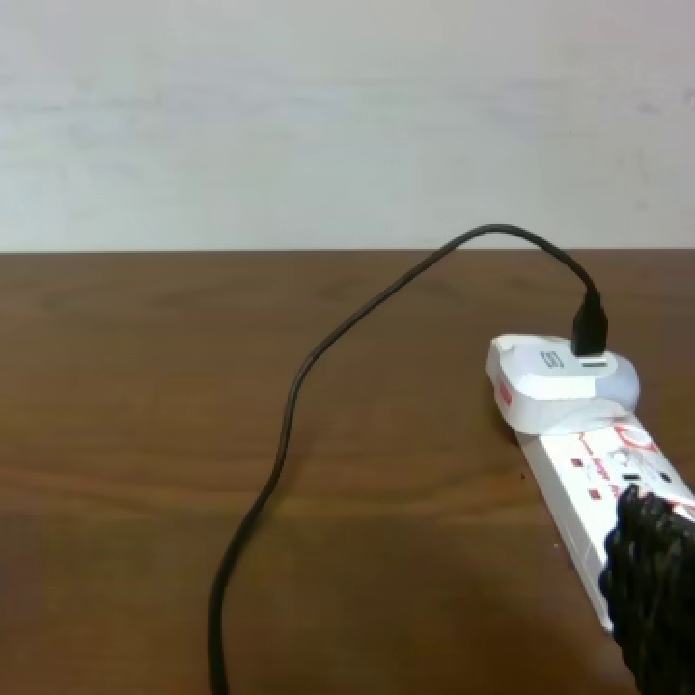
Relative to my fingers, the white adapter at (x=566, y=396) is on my right.
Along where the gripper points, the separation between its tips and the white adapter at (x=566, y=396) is 21 cm.
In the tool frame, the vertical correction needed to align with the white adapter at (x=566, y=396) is 9 cm down.
